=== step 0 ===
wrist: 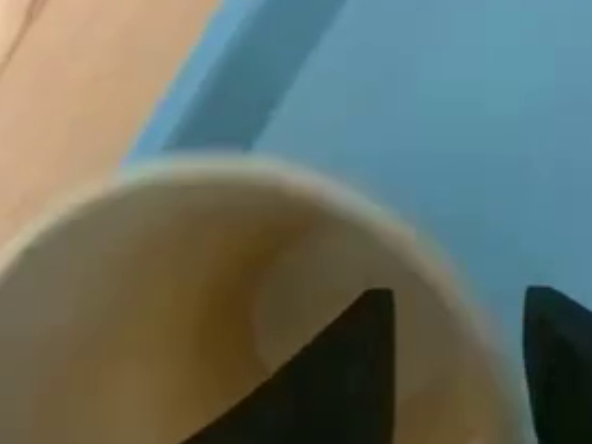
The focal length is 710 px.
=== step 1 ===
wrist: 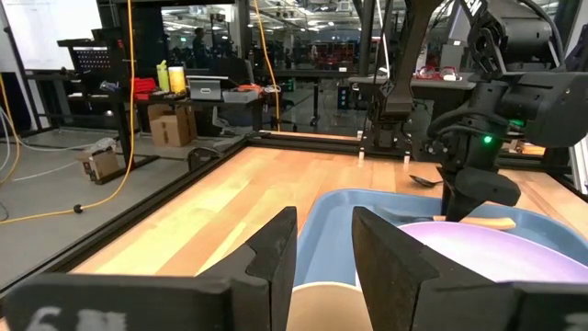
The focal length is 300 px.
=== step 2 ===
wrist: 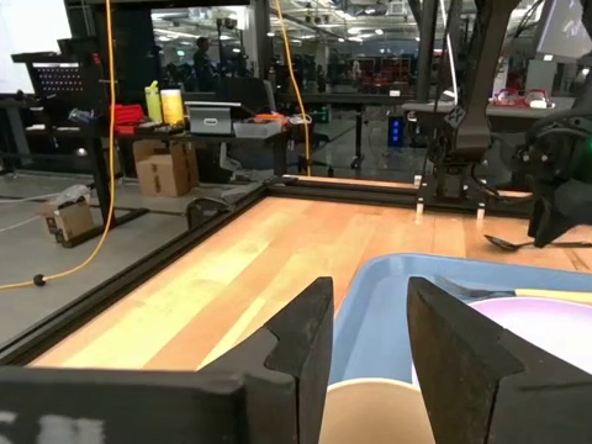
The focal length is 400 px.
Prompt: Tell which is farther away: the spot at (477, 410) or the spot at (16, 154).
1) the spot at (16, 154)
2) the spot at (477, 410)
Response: 1

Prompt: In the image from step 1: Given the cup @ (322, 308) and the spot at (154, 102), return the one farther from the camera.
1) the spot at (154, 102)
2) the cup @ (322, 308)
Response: 1

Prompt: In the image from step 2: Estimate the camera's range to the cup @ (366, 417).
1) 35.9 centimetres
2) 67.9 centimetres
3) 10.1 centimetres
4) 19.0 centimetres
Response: 4

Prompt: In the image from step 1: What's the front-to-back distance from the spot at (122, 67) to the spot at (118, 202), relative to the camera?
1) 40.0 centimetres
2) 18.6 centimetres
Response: 1

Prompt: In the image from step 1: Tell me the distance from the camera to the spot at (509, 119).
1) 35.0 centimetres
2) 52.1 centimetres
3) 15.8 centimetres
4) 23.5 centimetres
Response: 1

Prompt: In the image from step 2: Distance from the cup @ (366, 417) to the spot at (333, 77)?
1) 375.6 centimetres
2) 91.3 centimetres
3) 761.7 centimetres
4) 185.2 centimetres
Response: 1

